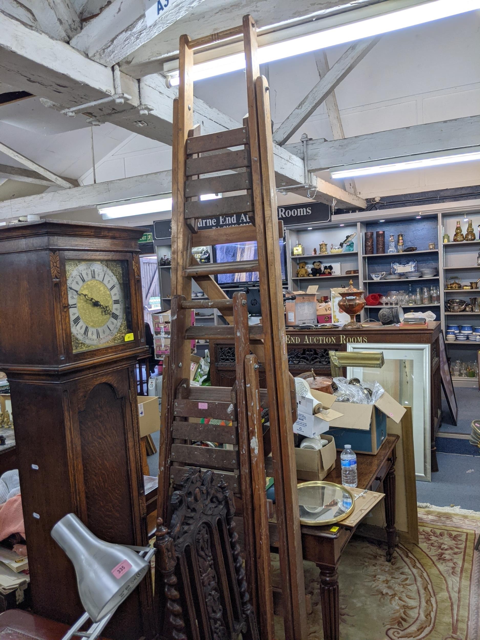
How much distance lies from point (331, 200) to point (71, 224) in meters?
5.66

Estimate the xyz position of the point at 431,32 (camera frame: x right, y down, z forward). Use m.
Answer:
(2.41, -3.61, 5.96)

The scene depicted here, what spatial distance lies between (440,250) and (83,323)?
653 centimetres

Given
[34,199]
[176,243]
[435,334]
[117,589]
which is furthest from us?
[34,199]

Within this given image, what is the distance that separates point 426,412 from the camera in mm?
3889

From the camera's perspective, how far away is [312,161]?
5172 millimetres

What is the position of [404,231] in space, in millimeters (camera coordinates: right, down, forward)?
(2612, -1412, 7547)

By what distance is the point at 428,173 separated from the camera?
23.3 ft

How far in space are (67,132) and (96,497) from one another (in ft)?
22.8

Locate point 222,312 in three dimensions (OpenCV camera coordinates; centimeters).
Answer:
(-7, -3, 186)

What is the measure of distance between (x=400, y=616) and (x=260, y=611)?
1.08 meters

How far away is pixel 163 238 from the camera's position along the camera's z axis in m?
8.74

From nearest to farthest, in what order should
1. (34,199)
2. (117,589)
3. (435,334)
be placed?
(117,589) < (435,334) < (34,199)

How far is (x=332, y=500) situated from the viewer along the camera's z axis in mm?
1998

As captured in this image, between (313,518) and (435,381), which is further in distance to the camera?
(435,381)

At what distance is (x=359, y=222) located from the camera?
741 centimetres

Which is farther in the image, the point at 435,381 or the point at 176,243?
the point at 435,381

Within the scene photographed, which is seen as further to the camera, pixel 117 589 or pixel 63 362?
pixel 63 362

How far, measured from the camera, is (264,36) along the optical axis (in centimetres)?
241

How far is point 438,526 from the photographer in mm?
3123

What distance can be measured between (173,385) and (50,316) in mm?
555

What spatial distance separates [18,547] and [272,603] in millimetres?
1145

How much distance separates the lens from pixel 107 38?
2303 millimetres
